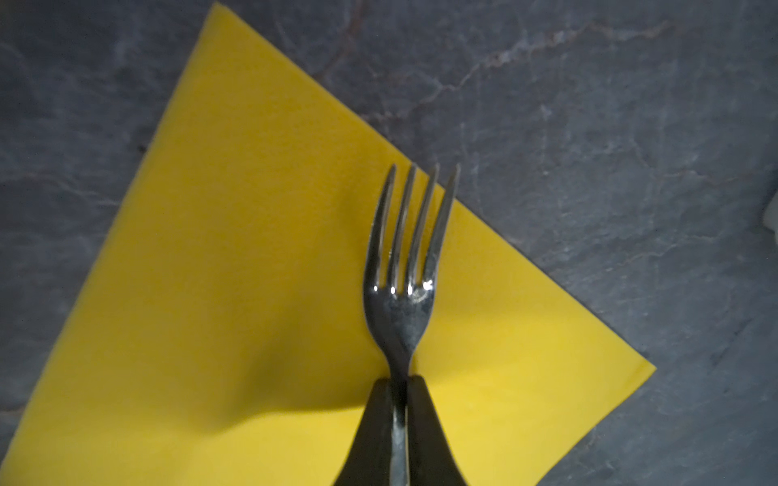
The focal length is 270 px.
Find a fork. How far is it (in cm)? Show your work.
Pixel: (398, 308)
Edge pixels: (365, 315), (427, 325)
Span in pixels = sqrt((427 - 365)^2 + (325 - 315)^2) = 63 px
Real span: about 2.0 cm
Distance = focal length * real span / span in pixels = 270 * 2.0 / 63 = 8.6 cm
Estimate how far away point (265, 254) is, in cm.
7.2
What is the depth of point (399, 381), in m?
0.090
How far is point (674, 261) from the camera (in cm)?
11.2
